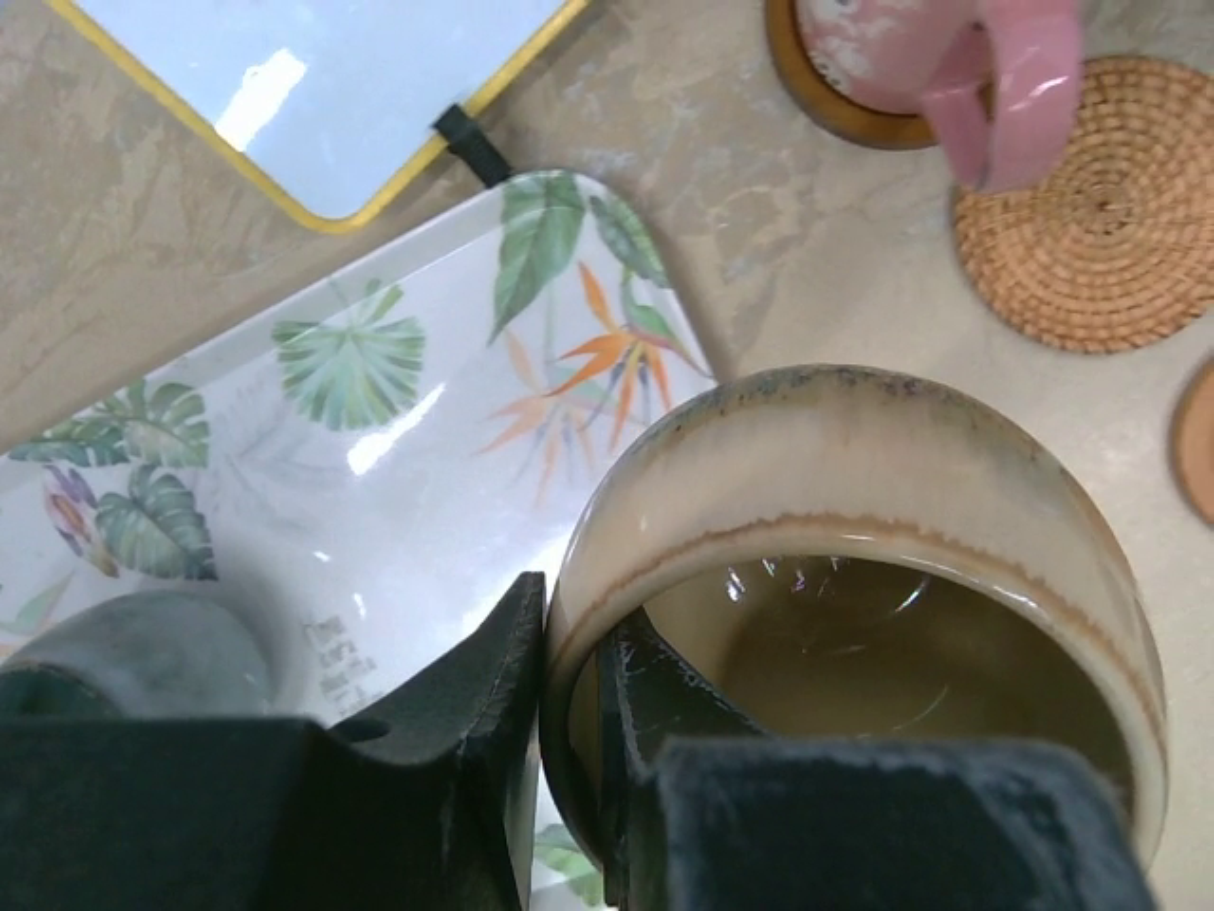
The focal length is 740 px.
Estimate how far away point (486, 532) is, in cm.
32.8
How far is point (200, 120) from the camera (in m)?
0.262
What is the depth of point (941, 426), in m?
0.105
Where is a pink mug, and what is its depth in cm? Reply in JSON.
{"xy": [896, 55], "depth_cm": 22.6}
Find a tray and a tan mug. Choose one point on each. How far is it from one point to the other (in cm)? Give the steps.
Tray: pixel (348, 469), depth ≈ 33.3 cm
Tan mug: pixel (799, 479), depth ≈ 9.9 cm
Difference in the image plane ≈ 14.6 cm
Depth difference = 33.3 − 9.9 = 23.4 cm
Distance = √(difference in the image plane² + depth difference²) = √(14.6² + 23.4²) = 27.6 cm
